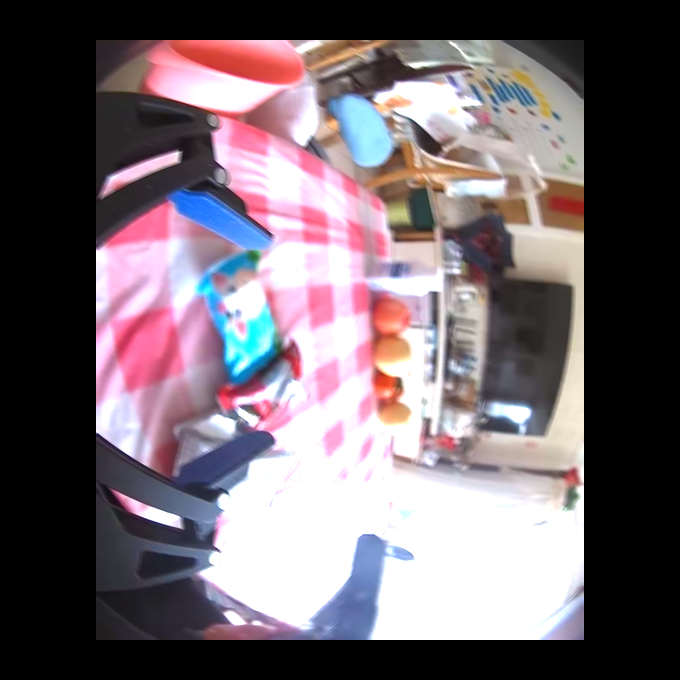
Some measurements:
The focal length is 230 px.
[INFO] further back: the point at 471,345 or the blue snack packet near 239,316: The point at 471,345
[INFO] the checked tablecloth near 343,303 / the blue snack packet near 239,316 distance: 8.2 inches
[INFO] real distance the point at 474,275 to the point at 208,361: 63.9 inches
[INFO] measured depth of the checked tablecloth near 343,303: 14.1 inches
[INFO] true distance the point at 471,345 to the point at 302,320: 64.8 inches
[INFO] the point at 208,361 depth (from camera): 7.2 inches
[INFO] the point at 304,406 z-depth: 11.8 inches
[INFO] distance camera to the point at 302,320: 11.3 inches
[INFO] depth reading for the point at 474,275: 52.1 inches
